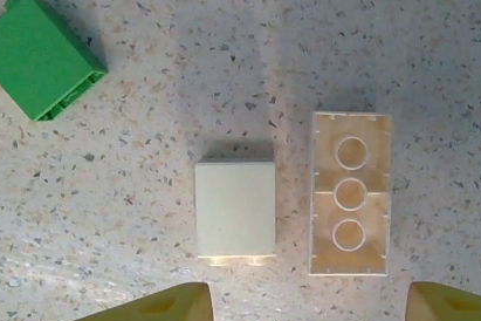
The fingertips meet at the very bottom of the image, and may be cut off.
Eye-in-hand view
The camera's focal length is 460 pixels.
### How much does the wrist need to advance for the fingertips to be even with the upside-down cream brick seen at (350, 192)? In centimeters, please. Roughly is fine. Don't use digits.
Eight centimetres

### In the approach direction, what's the distance between the fingertips and the white brick seen at (235, 209)? In centimeters, please. Roughly is fine. Don't use digits.
Eight centimetres

### Please say if the upside-down cream brick seen at (350, 192) is on the left or right of the tool.
Right

### Does the white brick seen at (235, 209) appear on the right-hand side relative to the gripper?
No

